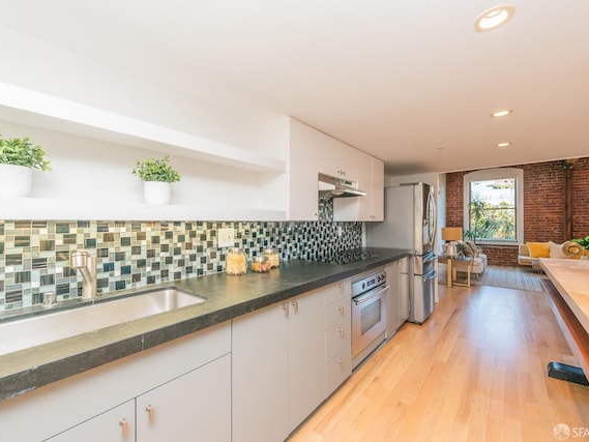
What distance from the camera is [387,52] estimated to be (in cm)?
133

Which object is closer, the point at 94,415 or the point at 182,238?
the point at 94,415

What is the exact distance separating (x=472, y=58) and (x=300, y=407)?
2.11 m

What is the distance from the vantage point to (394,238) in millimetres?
3552

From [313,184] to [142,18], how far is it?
153 centimetres

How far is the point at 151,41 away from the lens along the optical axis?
124 cm

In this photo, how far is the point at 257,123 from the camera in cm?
223

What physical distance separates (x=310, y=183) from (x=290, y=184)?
0.83 feet

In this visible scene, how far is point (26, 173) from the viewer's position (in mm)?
1031

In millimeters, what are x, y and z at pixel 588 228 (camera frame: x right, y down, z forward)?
(6355, 159, 6063)

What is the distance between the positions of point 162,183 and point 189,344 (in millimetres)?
807

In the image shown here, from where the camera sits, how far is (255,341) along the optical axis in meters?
1.37

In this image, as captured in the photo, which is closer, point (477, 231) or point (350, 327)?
point (350, 327)

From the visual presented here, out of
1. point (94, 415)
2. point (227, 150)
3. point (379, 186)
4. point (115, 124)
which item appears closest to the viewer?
point (94, 415)

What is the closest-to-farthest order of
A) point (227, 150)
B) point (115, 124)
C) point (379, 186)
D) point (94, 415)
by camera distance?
point (94, 415), point (115, 124), point (227, 150), point (379, 186)

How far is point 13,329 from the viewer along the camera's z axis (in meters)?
1.06

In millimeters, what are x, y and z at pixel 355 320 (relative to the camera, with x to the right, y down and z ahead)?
(483, 788, 2202)

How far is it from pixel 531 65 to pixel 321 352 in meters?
2.00

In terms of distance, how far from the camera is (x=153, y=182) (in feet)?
4.67

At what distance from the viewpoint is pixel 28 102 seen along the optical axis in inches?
38.9

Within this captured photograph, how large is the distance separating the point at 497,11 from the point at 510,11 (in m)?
0.05

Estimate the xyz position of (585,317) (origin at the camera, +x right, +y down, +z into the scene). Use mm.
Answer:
(1159, 384, 1118)

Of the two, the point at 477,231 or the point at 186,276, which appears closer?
the point at 186,276
